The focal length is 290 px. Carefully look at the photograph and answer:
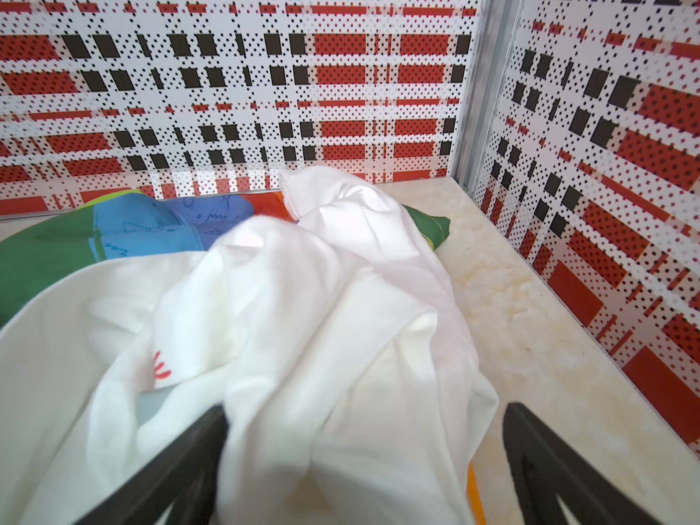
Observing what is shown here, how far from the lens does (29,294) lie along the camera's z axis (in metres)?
0.176

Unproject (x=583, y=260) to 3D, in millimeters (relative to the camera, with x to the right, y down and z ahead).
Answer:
(257, -2, 306)

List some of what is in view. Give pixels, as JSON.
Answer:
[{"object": "white shirt", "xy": [308, 295]}]

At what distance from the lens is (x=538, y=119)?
0.341 meters

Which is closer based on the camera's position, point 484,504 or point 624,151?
point 484,504

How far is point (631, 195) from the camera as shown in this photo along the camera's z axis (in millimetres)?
248

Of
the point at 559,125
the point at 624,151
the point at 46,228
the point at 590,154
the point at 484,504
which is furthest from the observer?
the point at 559,125

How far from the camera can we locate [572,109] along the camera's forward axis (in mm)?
295

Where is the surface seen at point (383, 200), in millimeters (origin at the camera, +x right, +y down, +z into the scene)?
(31, -52, 259)

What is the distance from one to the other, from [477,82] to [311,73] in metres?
0.238

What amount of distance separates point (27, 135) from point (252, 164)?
0.884ft

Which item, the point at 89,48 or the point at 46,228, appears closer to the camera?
the point at 46,228

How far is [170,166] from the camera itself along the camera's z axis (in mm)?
459

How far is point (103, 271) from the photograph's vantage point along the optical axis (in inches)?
5.61

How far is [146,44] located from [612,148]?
51.9 centimetres

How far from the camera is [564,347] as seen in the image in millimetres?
246

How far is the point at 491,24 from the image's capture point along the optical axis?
36.9 centimetres

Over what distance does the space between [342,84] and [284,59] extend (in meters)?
0.081
